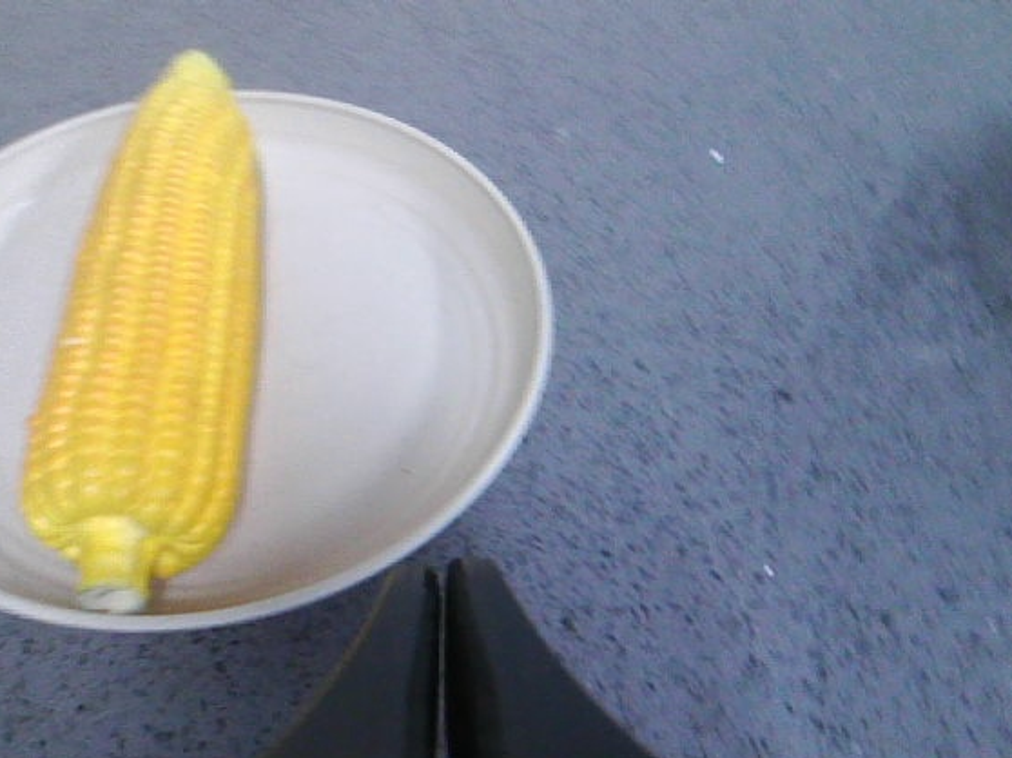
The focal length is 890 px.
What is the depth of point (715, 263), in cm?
28.8
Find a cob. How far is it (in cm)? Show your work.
Pixel: (138, 425)
Edges: (63, 319), (255, 345)
Span in pixels = √((255 − 63)² + (345 − 319)²) = 194 px
True span ≈ 4.7 cm
Distance = focal length × true span ÷ span in pixels = 890 × 4.7 ÷ 194 = 21.6 cm
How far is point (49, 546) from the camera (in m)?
0.201
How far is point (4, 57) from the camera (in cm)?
35.5
